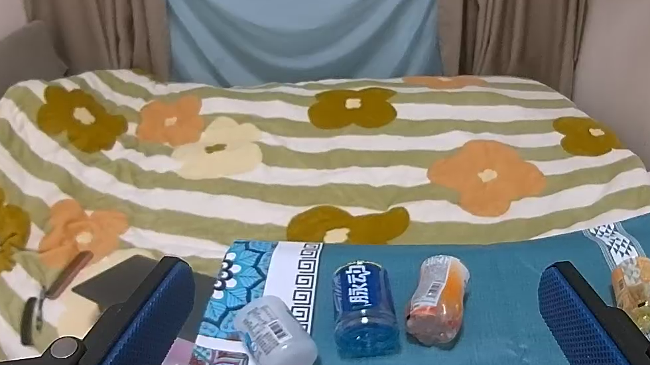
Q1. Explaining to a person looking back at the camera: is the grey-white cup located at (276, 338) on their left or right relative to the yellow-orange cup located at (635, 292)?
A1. right

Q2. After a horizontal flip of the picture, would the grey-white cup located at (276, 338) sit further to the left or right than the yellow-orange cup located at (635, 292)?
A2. right

